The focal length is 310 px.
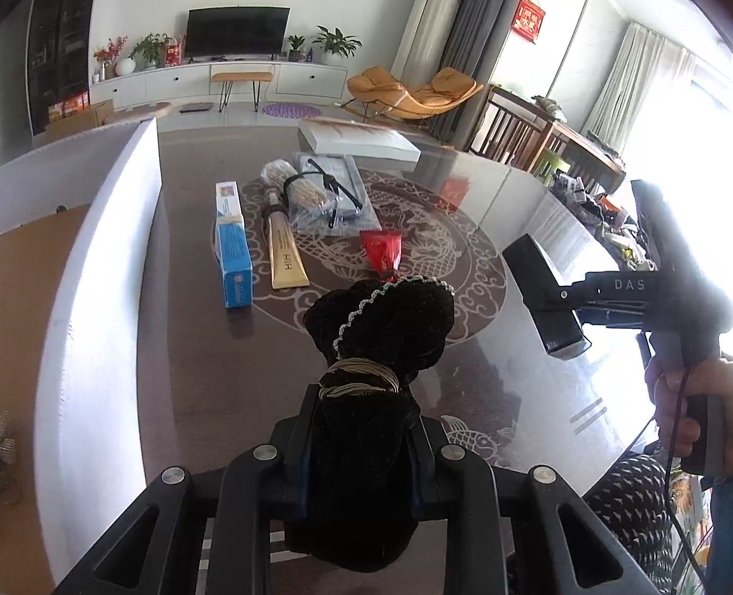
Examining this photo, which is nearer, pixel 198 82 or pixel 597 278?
pixel 597 278

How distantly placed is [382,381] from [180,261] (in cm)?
24.3

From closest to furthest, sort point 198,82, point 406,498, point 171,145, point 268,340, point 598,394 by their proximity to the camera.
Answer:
point 406,498 < point 268,340 < point 598,394 < point 171,145 < point 198,82

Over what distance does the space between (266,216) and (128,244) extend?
0.150 metres

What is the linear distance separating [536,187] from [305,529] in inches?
34.80

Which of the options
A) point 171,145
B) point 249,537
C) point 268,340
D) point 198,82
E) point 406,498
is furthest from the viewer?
point 198,82

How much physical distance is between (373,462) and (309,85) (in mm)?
2912

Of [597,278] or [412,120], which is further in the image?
[412,120]

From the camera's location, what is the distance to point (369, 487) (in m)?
0.073

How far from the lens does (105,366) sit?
0.120 meters

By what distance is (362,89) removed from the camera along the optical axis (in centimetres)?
175.4

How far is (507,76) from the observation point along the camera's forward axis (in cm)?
185.8

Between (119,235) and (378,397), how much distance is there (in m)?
0.201

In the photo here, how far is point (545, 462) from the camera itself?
0.677ft

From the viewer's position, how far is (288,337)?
0.760 feet

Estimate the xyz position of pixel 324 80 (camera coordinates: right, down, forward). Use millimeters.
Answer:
(-344, -1932, 2223)

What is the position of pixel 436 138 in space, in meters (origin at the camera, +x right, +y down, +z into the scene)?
(0.614, -1.385, 2.391)

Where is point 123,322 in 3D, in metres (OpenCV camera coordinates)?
(-0.163, 0.014, 0.160)

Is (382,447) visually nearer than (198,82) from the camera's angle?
Yes

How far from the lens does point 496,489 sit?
5.8cm

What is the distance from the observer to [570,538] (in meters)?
0.042

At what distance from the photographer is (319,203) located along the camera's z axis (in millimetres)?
300

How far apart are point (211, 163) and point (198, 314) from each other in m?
0.279
